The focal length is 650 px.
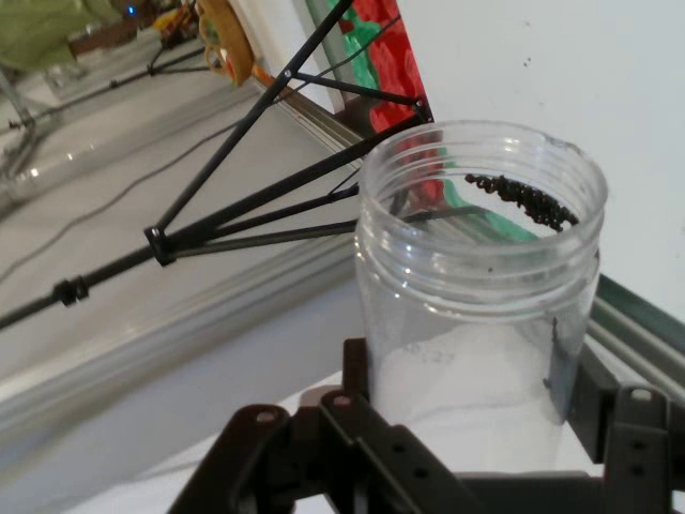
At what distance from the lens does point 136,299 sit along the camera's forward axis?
141.1cm

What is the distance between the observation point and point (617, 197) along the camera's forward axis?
20.35 inches

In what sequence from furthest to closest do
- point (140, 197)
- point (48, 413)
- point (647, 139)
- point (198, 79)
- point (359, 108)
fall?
1. point (198, 79)
2. point (140, 197)
3. point (359, 108)
4. point (48, 413)
5. point (647, 139)

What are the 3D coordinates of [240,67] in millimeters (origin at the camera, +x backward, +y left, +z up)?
(-1949, 305, 570)

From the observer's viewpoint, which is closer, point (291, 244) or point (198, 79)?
point (291, 244)

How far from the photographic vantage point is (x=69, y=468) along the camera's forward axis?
38.87 inches

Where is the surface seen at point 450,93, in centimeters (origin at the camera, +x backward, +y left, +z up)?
(-73.2, -12.2, 18.5)

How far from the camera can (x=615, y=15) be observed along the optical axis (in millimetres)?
417

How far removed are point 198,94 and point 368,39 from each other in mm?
2151

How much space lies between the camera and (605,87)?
0.46 meters

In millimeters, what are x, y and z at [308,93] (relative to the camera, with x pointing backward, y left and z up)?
(-1507, 78, 382)

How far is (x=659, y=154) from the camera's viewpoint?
1.452ft

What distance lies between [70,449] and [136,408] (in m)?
0.11

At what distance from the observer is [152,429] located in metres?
0.99

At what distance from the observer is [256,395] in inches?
38.33

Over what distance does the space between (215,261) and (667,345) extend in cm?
97.5

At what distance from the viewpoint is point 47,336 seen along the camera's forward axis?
1418 mm

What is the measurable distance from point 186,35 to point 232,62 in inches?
76.85

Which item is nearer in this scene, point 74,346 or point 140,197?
point 74,346

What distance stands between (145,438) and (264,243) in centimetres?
36.1

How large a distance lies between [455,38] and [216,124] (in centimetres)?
201.6

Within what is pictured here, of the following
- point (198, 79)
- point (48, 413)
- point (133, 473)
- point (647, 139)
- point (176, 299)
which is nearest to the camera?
point (647, 139)

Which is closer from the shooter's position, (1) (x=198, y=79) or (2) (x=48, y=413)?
(2) (x=48, y=413)
